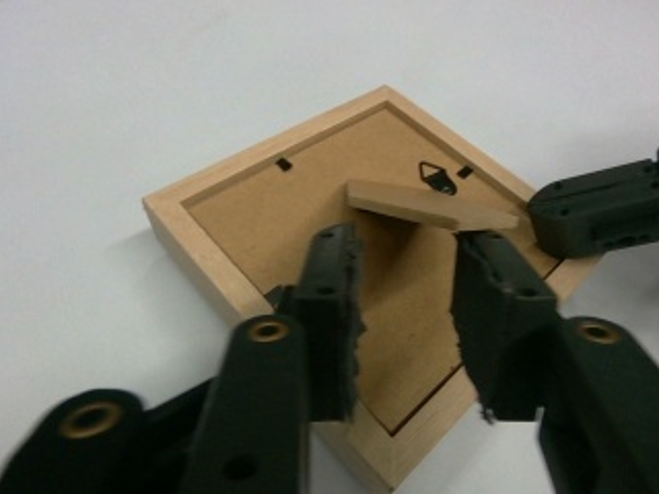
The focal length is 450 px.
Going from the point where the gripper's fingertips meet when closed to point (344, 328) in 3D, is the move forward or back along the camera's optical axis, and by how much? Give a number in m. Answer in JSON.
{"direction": "back", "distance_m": 0.033}

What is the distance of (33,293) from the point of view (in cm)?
16.7

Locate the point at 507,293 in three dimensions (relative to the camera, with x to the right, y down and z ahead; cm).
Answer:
(3.0, 0.8, 7.2)

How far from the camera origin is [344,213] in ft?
0.538

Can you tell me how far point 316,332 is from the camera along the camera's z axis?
0.078 meters

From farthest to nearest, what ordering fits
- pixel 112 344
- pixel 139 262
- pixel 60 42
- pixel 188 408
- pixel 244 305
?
pixel 60 42, pixel 139 262, pixel 112 344, pixel 244 305, pixel 188 408

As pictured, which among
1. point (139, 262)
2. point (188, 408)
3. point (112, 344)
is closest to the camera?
point (188, 408)

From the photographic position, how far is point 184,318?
0.165 meters

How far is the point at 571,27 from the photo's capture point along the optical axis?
0.324 metres

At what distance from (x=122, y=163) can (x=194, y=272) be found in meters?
0.085

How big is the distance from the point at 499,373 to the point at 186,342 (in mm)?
116

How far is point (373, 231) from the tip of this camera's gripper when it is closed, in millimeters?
47

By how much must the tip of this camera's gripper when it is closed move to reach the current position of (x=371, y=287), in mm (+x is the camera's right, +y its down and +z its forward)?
(-5, 5, 32)

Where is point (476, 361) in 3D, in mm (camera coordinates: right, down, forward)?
(29, 22, 85)

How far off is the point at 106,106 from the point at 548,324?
0.231m

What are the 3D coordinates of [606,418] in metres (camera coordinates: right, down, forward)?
(0.033, 0.021, 0.051)

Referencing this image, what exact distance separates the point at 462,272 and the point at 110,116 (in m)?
0.200

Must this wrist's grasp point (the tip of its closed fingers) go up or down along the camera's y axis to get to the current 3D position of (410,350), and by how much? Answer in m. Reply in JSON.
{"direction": "down", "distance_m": 0.024}

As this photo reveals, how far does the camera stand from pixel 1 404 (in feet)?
0.473

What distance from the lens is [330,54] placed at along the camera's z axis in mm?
273

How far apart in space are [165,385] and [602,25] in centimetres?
38.9

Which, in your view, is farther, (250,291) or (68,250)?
(68,250)

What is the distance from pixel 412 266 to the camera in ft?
0.493

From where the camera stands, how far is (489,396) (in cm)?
7.8

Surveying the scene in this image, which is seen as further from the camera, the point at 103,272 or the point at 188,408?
the point at 103,272

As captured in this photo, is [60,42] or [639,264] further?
[60,42]

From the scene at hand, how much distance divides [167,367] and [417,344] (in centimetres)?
8.3
